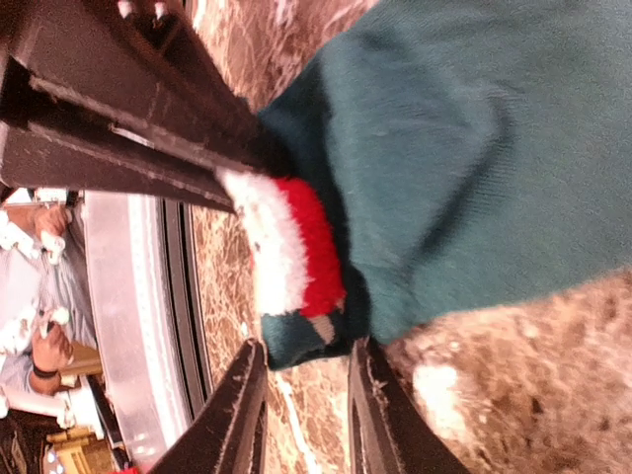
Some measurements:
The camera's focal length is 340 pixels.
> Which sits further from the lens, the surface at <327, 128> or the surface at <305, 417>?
the surface at <305, 417>
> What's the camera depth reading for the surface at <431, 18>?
6.8 centimetres
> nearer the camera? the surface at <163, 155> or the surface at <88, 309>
the surface at <163, 155>
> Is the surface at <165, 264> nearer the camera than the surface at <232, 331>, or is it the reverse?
the surface at <232, 331>
